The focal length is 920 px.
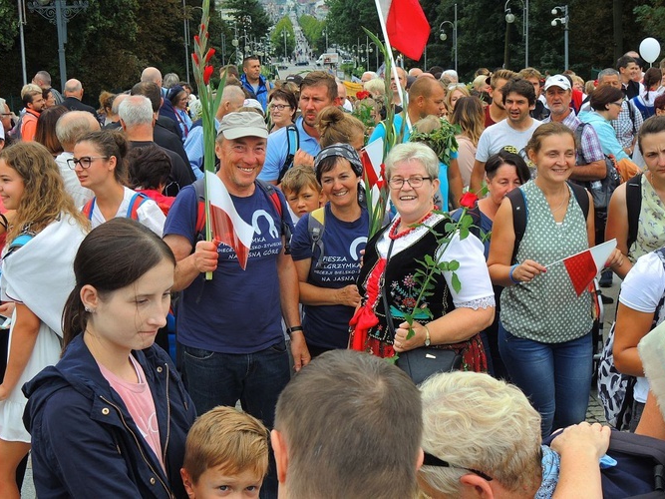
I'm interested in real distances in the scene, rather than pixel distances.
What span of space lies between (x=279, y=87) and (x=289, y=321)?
16.8 feet

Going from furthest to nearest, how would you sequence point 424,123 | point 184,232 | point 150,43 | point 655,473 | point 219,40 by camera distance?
point 219,40 → point 150,43 → point 424,123 → point 184,232 → point 655,473

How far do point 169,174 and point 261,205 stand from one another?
5.20ft

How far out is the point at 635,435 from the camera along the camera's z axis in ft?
7.29

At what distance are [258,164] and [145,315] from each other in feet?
6.03

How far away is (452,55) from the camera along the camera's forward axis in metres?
61.4

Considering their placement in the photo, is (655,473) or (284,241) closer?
(655,473)

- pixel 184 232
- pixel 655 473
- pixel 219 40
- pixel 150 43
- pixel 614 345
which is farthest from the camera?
pixel 219 40

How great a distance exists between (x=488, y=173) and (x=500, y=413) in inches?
141

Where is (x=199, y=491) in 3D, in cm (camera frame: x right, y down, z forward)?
(-43, 78, 298)

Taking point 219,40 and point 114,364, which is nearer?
point 114,364

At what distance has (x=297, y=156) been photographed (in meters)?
6.74

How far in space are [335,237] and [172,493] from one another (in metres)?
2.22

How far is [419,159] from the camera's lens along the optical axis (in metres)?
4.08

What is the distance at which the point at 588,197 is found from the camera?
4907 millimetres

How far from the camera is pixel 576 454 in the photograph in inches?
84.7

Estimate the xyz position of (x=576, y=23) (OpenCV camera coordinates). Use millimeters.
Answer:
(13404, -12393, 50219)

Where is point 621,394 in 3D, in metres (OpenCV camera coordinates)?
(1.18, 0.59, 3.74)

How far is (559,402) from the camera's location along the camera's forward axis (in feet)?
15.8

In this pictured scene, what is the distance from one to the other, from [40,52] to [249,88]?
1161 inches

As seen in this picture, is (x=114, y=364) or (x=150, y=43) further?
(x=150, y=43)

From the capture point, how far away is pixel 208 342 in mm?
4288

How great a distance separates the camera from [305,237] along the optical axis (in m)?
4.76
